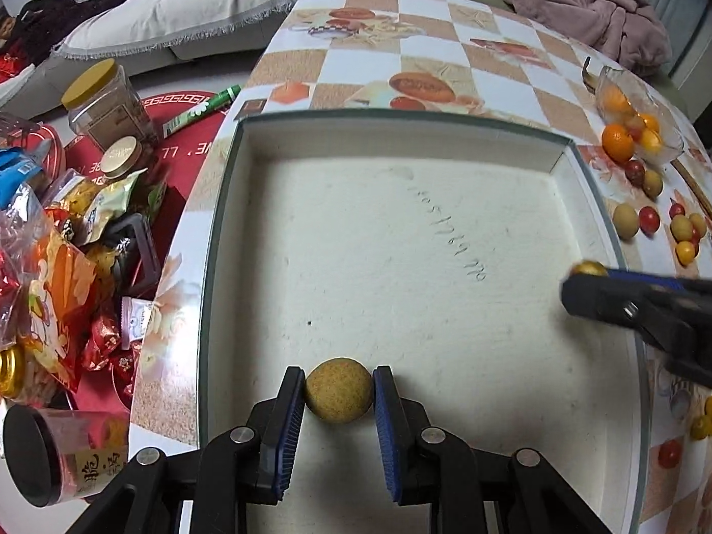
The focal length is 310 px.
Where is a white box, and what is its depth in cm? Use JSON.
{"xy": [402, 125], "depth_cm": 15.8}
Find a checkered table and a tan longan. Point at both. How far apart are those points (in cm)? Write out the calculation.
Checkered table: pixel (438, 49), depth: about 22.5 cm
Tan longan: pixel (338, 391), depth: about 10.6 cm
Offset across the image: about 28.9 cm
Depth offset = 22.5 - 10.6 = 11.9 cm
Distance = sqrt(offset across the image^2 + depth offset^2) = sqrt(28.9^2 + 11.9^2) = 31.3 cm
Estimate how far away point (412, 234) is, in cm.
15.6
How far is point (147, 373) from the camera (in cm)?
14.1
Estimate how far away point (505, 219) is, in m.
0.16
